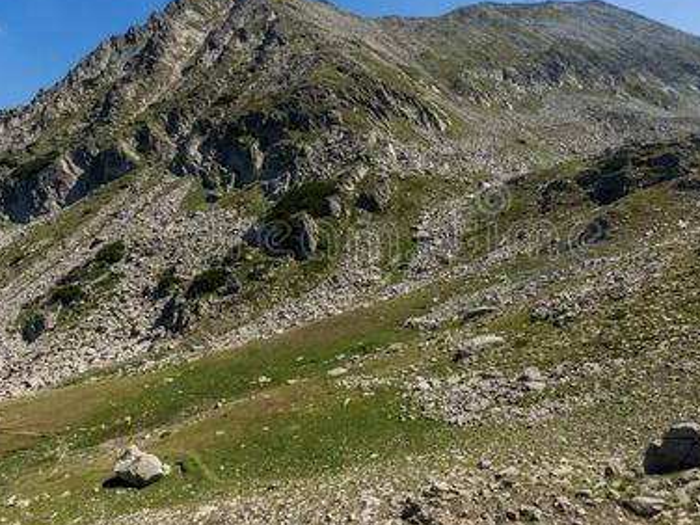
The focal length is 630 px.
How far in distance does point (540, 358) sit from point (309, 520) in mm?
18358

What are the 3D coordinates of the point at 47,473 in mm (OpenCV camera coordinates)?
(-15413, 10821, 34659)

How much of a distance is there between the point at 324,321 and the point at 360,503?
4277cm

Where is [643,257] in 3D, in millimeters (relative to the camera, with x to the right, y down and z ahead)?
(22741, -321, 46704)

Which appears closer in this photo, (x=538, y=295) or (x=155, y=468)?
(x=155, y=468)

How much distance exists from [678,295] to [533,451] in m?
18.6

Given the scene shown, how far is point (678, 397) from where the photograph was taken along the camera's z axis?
2295 centimetres

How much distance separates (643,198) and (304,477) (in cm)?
6081

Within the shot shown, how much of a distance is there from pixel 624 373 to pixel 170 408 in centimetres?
3204

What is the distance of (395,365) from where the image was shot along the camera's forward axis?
40.5 m

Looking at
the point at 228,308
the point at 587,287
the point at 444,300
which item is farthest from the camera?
the point at 228,308

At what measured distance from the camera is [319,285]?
75.5 m

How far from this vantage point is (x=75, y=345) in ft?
244

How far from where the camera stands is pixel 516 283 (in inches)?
2174

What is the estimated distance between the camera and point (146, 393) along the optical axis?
166 ft

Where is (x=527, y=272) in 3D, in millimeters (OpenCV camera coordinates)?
(17359, 1016, 59798)

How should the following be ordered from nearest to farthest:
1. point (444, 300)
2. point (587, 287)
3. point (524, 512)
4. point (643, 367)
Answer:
point (524, 512)
point (643, 367)
point (587, 287)
point (444, 300)

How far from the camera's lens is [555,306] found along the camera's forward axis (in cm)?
4141

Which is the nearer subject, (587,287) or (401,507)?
(401,507)

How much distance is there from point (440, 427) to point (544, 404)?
500 cm

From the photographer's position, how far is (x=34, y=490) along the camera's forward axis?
31478mm

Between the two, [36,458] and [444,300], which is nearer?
[36,458]

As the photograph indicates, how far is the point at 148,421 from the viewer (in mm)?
44944
